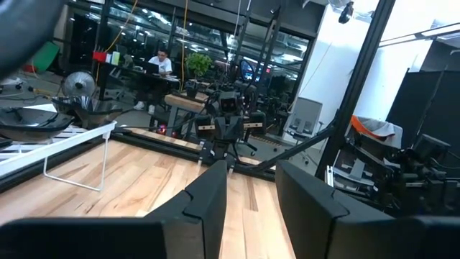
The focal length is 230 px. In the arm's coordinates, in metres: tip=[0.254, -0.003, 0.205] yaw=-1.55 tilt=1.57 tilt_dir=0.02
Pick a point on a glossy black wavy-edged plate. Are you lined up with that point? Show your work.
Glossy black wavy-edged plate: pixel (29, 125)
Where the gripper would land, going straight down: below the picture
Offset right in the picture ≈ -0.269 m
Offset up in the picture ≈ 0.201 m
Picture right, in the arm's axes = (cos(yaw), sin(yaw)) = (cos(-1.55), sin(-1.55)) = (0.021, -1.000)
Picture up, in the arm's axes = (-sin(yaw), cos(yaw)) = (1.000, 0.021)
Move = offset right × picture right + offset up × picture up = -0.269 × (0.021, -1.000) + 0.201 × (1.000, 0.021) = (0.195, 0.273) m
Goal = tip + move = (0.254, -0.003) + (0.195, 0.273) = (0.449, 0.270) m
Distance to move = √(0.195² + 0.273²) = 0.335 m
Lined up (within 0.02 m)? 0.335 ≥ 0.02, so no
